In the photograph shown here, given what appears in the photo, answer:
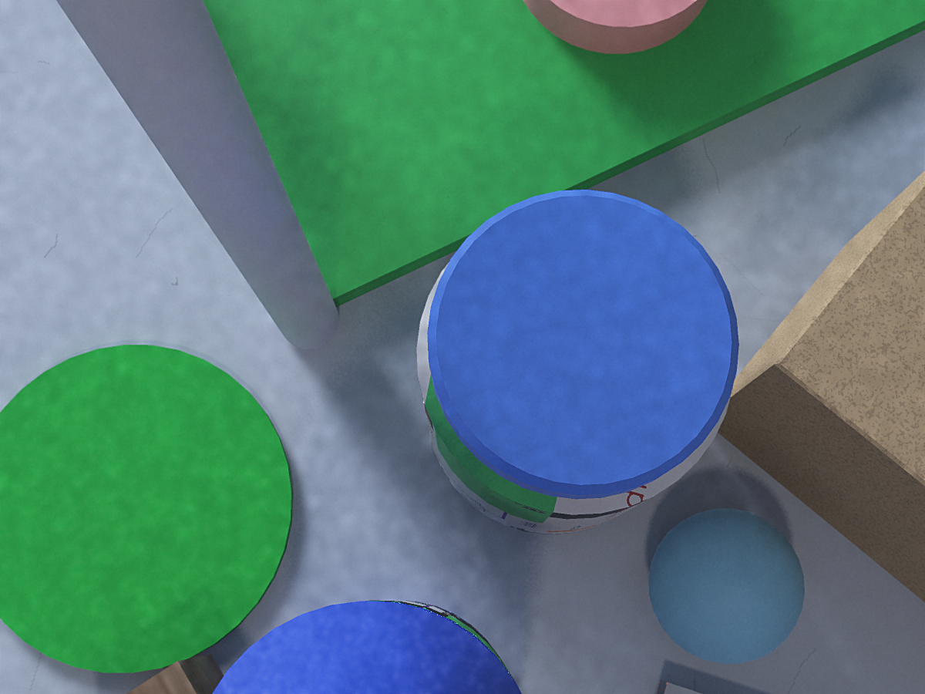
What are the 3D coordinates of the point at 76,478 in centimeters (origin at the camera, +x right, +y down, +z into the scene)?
(-11.5, 3.9, 37.9)

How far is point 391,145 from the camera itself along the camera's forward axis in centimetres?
39.2

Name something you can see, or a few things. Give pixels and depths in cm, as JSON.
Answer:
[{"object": "coaster", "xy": [137, 508], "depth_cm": 37.7}, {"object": "ball", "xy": [726, 586], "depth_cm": 33.5}]

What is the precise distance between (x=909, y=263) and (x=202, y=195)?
0.17m

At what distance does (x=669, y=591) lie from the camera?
343mm

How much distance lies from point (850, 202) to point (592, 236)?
153 millimetres

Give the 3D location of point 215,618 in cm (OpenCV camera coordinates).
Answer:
(-7.2, 7.9, 37.1)

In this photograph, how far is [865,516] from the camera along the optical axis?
345 millimetres

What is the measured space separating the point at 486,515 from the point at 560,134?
119mm

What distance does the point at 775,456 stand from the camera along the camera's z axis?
36.0 cm

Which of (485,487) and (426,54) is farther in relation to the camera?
(426,54)

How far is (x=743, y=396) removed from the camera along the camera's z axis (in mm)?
335

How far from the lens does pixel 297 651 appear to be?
22.5 centimetres

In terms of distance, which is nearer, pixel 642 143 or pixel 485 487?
pixel 485 487

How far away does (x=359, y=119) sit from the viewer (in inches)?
15.49

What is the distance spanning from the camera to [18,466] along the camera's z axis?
1.245 feet

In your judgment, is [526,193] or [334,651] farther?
[526,193]

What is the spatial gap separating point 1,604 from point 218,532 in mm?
66
